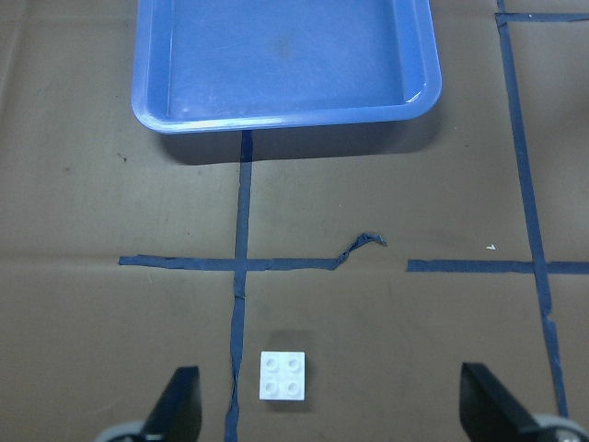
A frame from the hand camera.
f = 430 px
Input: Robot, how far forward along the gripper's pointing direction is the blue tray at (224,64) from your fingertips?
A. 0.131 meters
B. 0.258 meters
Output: B.
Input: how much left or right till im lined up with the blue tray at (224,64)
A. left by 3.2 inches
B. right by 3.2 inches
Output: A.
